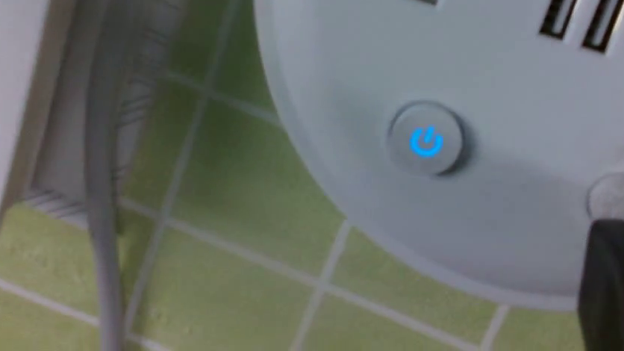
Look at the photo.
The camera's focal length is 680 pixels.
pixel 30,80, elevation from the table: 3.9 centimeters
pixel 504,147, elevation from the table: 3.2 centimeters
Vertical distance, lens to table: 16.9 centimeters
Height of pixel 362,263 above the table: 0.0 centimeters
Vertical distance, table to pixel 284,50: 3.0 centimeters
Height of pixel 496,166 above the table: 3.2 centimeters
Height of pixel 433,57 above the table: 3.2 centimeters
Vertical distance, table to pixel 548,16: 3.2 centimeters
